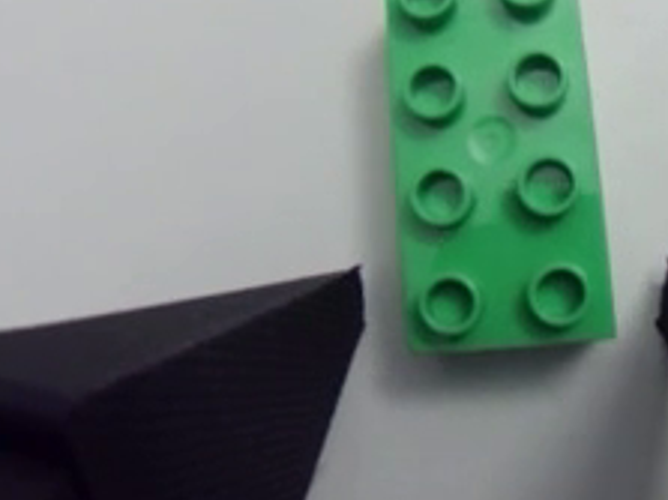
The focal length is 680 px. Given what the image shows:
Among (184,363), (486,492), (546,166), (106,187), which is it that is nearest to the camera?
(184,363)

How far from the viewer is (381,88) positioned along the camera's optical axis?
0.126 m

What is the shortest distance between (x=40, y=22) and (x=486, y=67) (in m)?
0.119

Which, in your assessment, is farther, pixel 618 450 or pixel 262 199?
pixel 262 199

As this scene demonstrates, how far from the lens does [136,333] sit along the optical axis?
8.0 cm

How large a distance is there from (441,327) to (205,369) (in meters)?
0.037

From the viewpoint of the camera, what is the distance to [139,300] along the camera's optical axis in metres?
0.144

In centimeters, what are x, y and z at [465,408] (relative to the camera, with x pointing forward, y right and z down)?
(12.1, 2.3, 2.9)

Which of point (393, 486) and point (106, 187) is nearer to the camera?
point (393, 486)

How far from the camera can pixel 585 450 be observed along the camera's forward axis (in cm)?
11.4

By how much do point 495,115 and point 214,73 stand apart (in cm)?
6.6

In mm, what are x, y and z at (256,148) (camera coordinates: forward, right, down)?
(135, -16, -20)

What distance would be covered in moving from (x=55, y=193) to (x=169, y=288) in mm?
39

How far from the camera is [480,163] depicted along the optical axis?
0.326 ft

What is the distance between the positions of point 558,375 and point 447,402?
0.021 meters

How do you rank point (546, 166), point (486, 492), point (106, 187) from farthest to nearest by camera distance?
point (106, 187) > point (486, 492) > point (546, 166)

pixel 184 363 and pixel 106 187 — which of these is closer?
pixel 184 363

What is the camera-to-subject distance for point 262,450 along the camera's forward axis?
92mm

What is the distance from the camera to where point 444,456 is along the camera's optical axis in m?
0.122

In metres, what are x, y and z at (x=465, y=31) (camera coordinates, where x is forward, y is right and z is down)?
(0.100, 0.020, -0.034)

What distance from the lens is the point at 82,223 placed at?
0.491 feet

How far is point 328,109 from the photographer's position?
0.426ft

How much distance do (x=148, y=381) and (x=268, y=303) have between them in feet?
0.097
